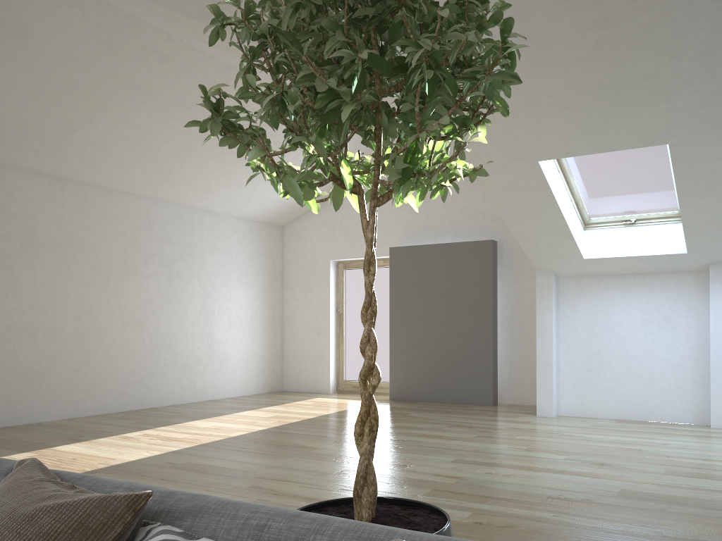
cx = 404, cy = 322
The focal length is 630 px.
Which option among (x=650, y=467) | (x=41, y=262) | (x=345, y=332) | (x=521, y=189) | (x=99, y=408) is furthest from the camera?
(x=345, y=332)

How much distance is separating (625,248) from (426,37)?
5.99m

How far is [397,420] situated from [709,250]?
12.2 ft

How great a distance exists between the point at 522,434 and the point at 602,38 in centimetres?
358

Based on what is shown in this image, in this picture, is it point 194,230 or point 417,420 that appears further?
point 194,230

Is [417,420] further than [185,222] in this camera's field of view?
No

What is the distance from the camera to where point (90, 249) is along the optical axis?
295 inches

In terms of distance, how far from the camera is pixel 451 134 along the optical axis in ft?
5.00

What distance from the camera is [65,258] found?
7.21 meters

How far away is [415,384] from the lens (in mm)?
8971

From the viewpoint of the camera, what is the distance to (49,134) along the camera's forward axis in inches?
251

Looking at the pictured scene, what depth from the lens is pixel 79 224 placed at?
24.1ft

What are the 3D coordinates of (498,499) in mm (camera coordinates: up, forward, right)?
(-1065, 3766, 569)

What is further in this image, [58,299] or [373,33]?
[58,299]

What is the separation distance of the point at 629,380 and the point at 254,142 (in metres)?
6.29

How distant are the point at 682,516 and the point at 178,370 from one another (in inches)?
275

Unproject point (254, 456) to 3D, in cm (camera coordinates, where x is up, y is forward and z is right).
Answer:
(-108, 503, -121)

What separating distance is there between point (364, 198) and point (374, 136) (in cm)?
17

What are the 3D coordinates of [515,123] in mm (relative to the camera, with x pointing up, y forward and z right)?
(1597, 5025, 895)

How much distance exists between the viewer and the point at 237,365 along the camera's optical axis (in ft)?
31.6

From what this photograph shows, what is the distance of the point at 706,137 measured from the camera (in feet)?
15.7

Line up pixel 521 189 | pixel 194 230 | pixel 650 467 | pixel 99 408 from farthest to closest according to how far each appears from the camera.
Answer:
pixel 194 230
pixel 99 408
pixel 521 189
pixel 650 467

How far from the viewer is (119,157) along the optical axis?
7.16 meters
